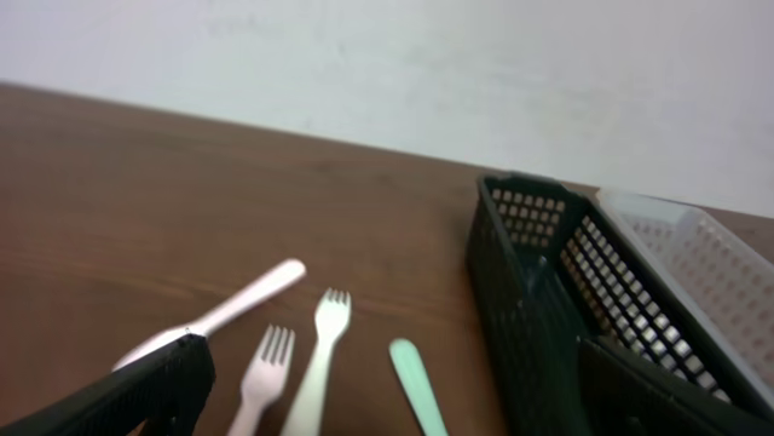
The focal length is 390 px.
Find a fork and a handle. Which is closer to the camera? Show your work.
Fork: pixel (264, 379), depth ≈ 25.8 cm
Handle: pixel (288, 271), depth ≈ 34.5 cm
Compare the depths: 25.8 < 34.5
Answer: fork
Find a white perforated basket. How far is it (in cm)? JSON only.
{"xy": [716, 274], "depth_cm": 39.3}
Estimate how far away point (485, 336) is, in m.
0.33
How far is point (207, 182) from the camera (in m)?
0.44
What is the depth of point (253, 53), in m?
0.54
